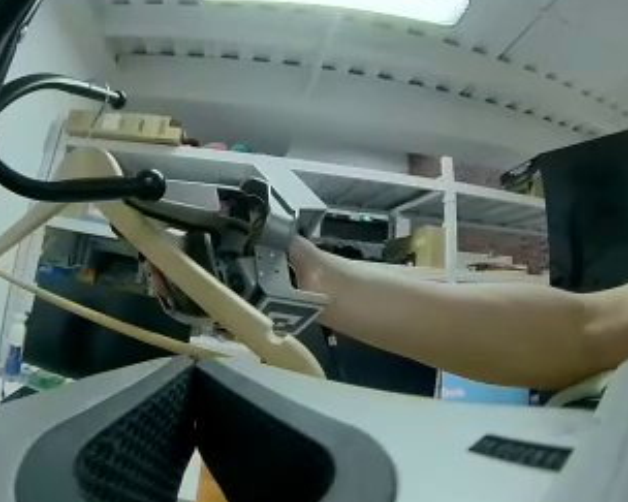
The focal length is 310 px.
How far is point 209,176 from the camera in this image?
165.9 centimetres

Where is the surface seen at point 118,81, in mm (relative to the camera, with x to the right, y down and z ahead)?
(-1428, -1300, 1823)

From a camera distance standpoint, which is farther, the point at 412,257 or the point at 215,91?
the point at 215,91

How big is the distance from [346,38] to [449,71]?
29.96 inches

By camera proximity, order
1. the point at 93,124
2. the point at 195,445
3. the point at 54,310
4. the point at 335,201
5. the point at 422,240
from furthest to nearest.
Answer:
1. the point at 335,201
2. the point at 422,240
3. the point at 93,124
4. the point at 54,310
5. the point at 195,445

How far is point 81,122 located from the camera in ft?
3.694

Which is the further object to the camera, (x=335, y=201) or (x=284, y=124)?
(x=284, y=124)

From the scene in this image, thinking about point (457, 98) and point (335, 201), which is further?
point (457, 98)

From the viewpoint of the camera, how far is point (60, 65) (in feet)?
3.459

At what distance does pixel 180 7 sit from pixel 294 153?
64.40 inches

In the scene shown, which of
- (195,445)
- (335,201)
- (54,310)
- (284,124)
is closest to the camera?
(195,445)

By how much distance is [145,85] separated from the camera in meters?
1.882

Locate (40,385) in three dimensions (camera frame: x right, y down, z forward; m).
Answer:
(-0.948, 0.569, 0.848)

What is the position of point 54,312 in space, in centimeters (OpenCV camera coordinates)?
(-91.6, 27.8, 89.1)

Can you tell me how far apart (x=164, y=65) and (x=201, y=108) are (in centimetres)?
47.9

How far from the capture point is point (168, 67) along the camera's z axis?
1939mm

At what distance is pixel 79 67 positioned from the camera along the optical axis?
125.7 cm

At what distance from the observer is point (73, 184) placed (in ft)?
0.428

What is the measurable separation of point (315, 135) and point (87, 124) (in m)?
1.834

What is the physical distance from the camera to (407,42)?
191.1cm

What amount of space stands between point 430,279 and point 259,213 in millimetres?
1451

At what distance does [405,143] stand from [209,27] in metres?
1.824

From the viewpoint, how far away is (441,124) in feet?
8.165
